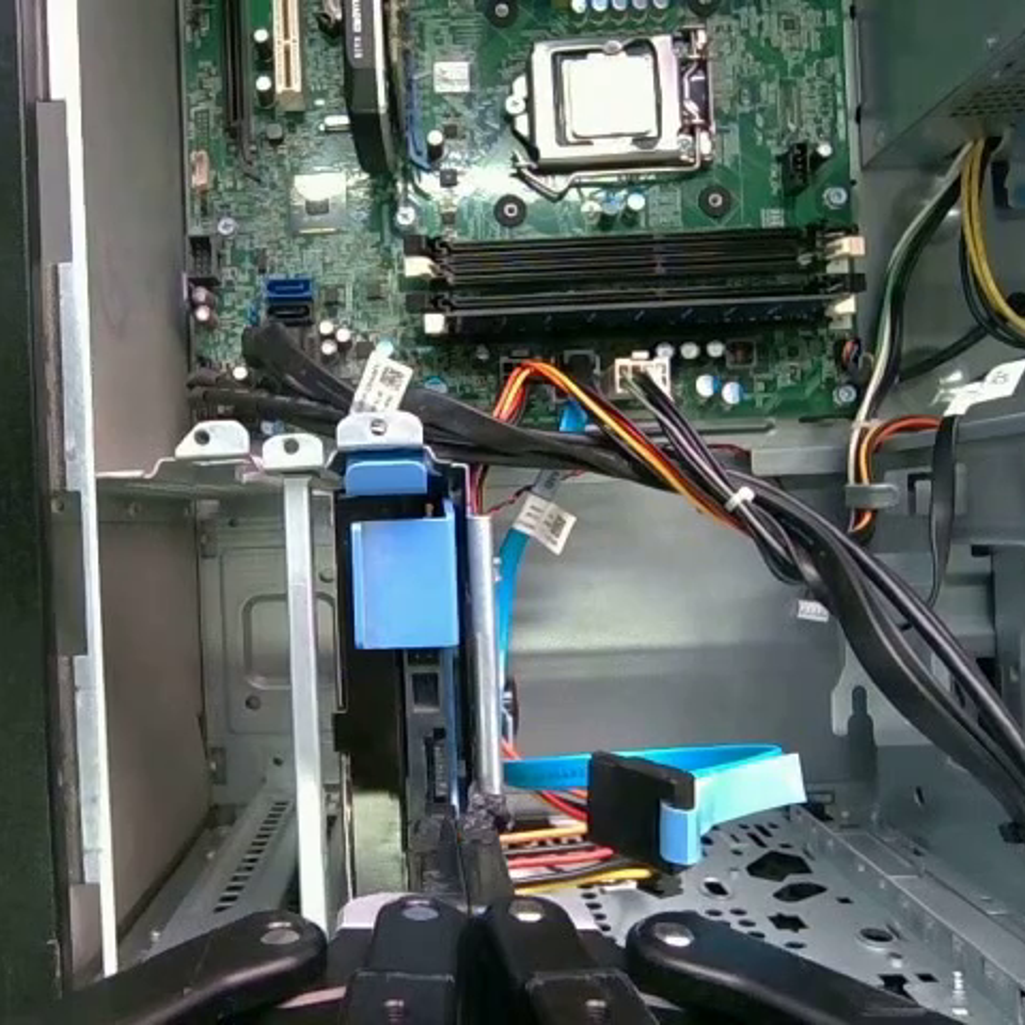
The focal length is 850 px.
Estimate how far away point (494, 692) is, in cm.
18.3
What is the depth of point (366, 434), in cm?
17.0
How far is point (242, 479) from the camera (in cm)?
20.5
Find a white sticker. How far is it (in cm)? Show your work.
Position in the image: (545, 522)
Endpoints: (519, 511), (568, 535)
Apparent size = √((568 - 519)² + (535 - 511)²) = 55 px
Actual size ≈ 1.8 cm
Depth = focal length · actual size / apparent size = 850 · 1.8 / 55 = 27.8 cm
